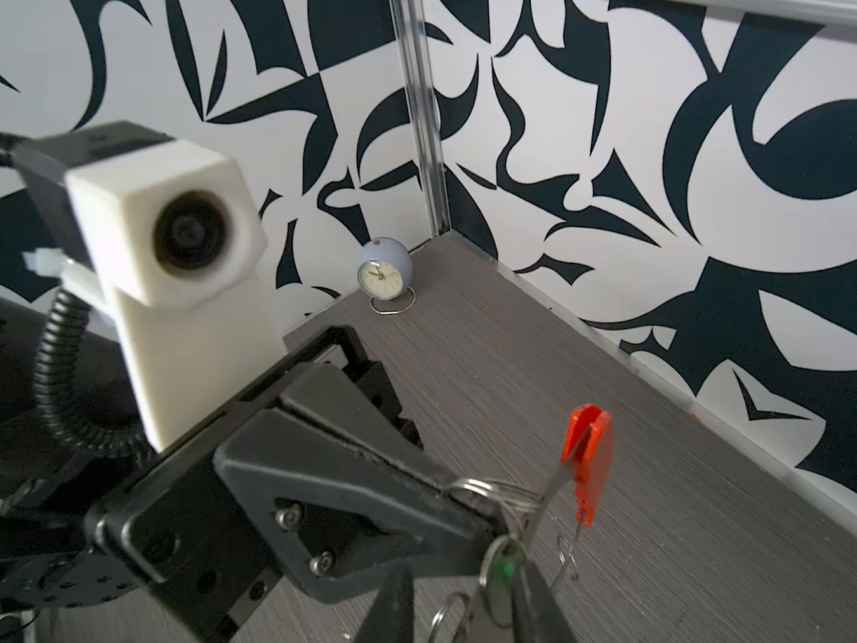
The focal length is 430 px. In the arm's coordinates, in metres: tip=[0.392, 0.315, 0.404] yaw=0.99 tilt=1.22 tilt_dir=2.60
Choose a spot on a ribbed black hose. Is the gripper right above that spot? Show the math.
Ribbed black hose: pixel (105, 441)
Where the gripper would land: below the picture
Error right in the picture ≈ -0.129 m
Error up in the picture ≈ 0.052 m
Picture right, in the arm's axes = (cos(yaw), sin(yaw)) = (cos(0.99), sin(0.99)) = (0.549, 0.836)
Picture up, in the arm's axes = (-sin(yaw), cos(yaw)) = (-0.836, 0.549)
Move = error right * picture right + error up * picture up = -0.129 * (0.549, 0.836) + 0.052 * (-0.836, 0.549) = (-0.114, -0.079) m
Goal = tip + move = (0.392, 0.315) + (-0.114, -0.079) = (0.278, 0.236) m
Distance to move = sqrt((-0.114)^2 + (-0.079)^2) = 0.139 m
Lined up (within 0.02 m)? 0.139 >= 0.02, so no
